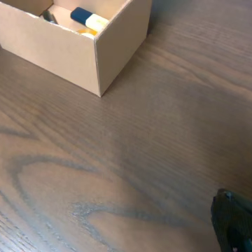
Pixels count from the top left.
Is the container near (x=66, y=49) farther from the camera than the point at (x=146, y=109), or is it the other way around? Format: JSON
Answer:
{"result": "point at (x=146, y=109)"}
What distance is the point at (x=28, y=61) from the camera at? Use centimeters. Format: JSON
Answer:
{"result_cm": 33.3}
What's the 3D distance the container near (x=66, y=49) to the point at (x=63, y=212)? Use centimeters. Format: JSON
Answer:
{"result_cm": 18.3}
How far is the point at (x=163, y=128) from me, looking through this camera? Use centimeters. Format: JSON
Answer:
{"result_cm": 29.1}
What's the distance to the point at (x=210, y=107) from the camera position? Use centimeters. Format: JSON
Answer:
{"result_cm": 30.8}
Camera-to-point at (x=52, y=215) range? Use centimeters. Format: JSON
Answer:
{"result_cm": 23.6}
